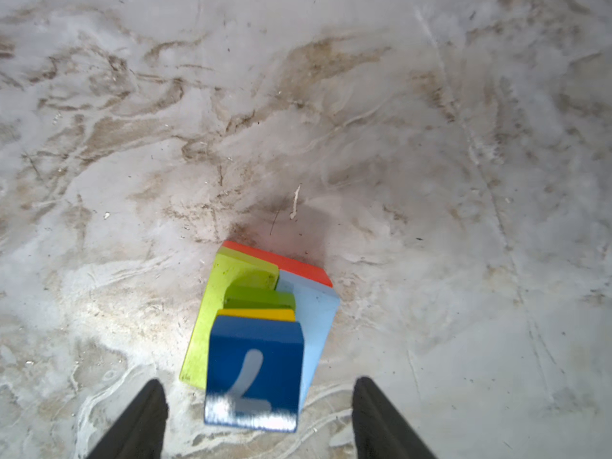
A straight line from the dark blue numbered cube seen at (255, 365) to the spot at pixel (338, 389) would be 5 in long.
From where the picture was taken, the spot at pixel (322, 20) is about 7 in away.
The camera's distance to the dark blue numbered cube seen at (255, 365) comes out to 4 in.
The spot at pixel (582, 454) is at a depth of 9 in.
